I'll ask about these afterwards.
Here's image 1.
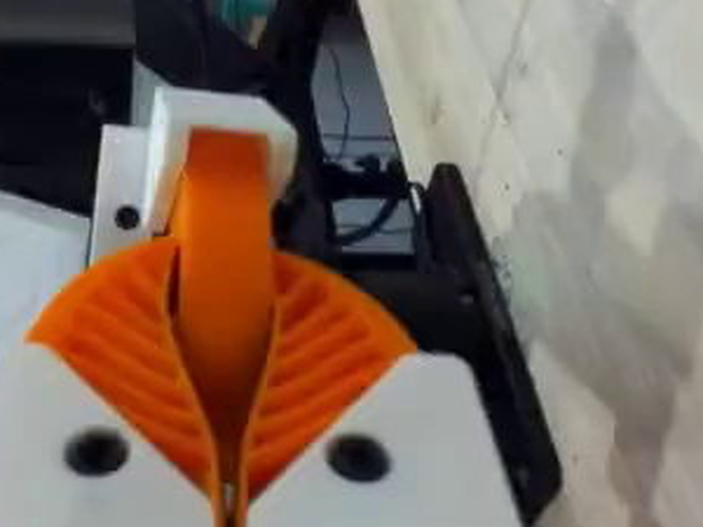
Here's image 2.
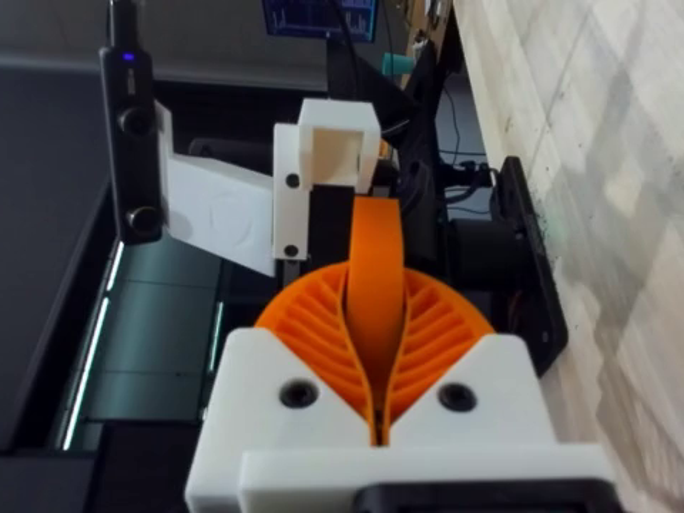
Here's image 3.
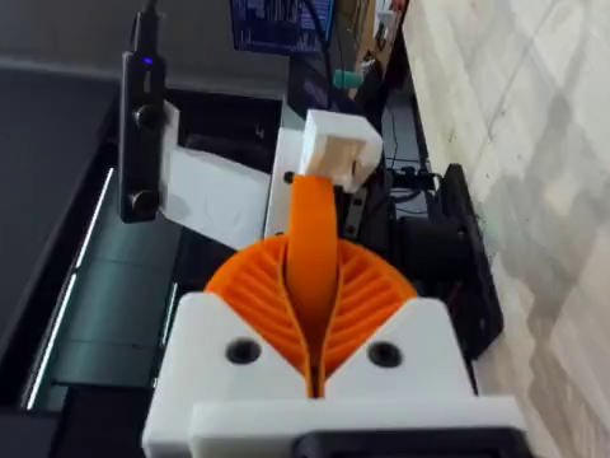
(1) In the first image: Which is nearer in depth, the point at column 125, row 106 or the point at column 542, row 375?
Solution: The point at column 542, row 375
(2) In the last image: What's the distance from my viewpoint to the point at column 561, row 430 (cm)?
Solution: 29.6cm
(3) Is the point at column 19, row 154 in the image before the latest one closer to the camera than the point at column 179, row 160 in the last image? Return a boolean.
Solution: False
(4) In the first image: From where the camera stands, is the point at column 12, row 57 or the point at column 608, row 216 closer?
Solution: The point at column 608, row 216
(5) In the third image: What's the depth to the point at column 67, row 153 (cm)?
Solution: 306.0cm
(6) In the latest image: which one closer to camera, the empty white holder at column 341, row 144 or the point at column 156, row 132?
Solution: The empty white holder at column 341, row 144
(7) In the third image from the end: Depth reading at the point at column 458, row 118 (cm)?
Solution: 51.4cm
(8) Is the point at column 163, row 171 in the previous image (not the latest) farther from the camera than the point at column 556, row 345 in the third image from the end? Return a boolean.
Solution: False
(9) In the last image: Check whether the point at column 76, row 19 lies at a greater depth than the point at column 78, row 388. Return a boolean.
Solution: True
